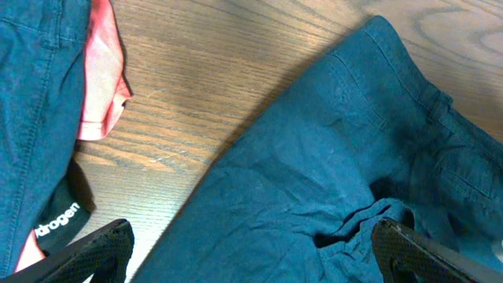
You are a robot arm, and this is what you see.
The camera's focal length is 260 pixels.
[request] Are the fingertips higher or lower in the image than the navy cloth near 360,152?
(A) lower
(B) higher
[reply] (A) lower
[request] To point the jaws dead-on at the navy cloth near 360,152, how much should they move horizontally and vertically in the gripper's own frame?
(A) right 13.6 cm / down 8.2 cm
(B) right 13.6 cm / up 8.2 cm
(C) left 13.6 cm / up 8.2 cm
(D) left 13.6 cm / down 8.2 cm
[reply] (A) right 13.6 cm / down 8.2 cm
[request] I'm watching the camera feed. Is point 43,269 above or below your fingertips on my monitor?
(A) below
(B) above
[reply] (A) below
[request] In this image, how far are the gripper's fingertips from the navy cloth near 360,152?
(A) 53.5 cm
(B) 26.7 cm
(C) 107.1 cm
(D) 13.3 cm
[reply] (B) 26.7 cm
